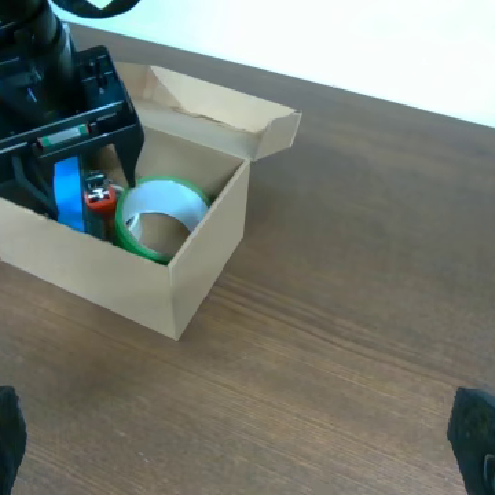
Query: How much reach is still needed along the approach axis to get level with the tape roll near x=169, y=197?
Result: Estimated 32.8 centimeters.
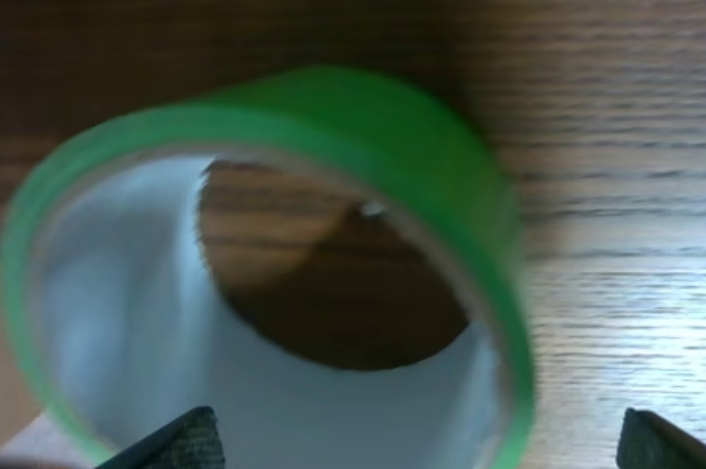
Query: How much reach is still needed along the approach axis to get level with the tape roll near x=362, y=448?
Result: Estimated 1.6 centimeters.
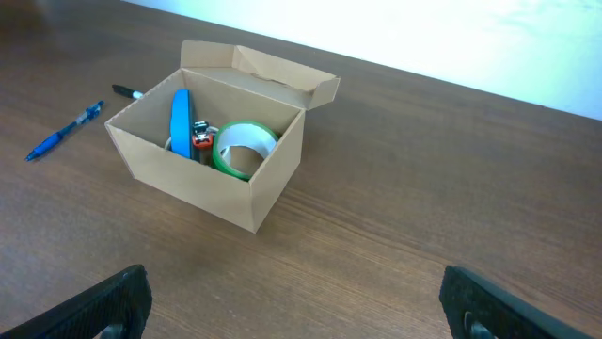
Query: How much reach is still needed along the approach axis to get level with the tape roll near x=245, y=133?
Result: Estimated 32.4 centimeters.
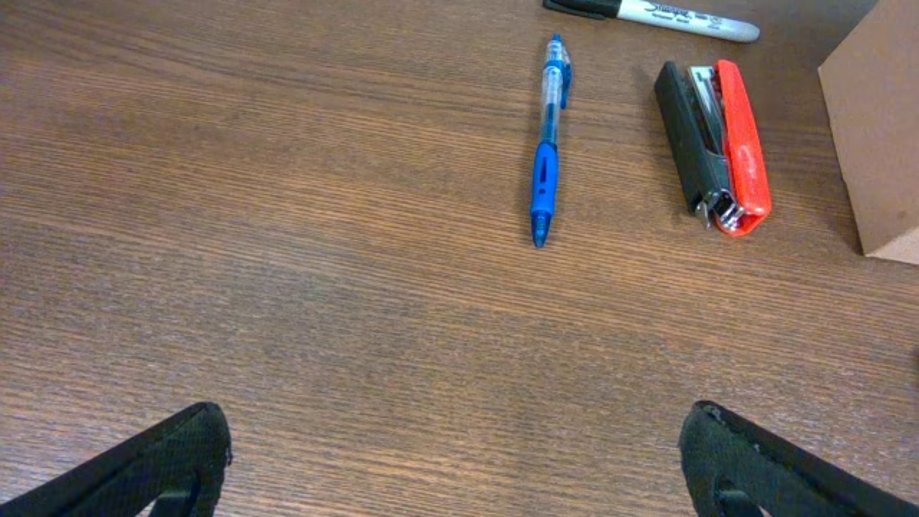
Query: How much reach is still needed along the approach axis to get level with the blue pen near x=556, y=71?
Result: Estimated 20.5 centimeters.
